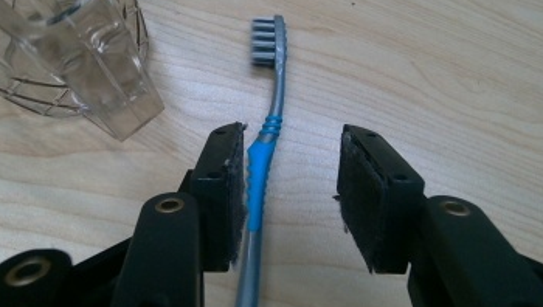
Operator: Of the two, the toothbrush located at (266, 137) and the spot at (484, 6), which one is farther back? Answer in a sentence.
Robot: Seen from the camera, of the toothbrush located at (266, 137) and the spot at (484, 6) the further one is the spot at (484, 6).
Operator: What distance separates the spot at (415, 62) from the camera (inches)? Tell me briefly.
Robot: The spot at (415, 62) is at a depth of 6.9 in.
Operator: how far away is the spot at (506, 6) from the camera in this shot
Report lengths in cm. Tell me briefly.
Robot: The spot at (506, 6) is at a depth of 19.4 cm.
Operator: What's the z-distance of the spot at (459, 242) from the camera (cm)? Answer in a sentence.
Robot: From the lens, the spot at (459, 242) is about 6.1 cm away.
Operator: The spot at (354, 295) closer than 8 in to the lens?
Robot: yes
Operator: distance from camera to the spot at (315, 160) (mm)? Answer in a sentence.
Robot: From the viewpoint of this photo, the spot at (315, 160) is 156 mm away.
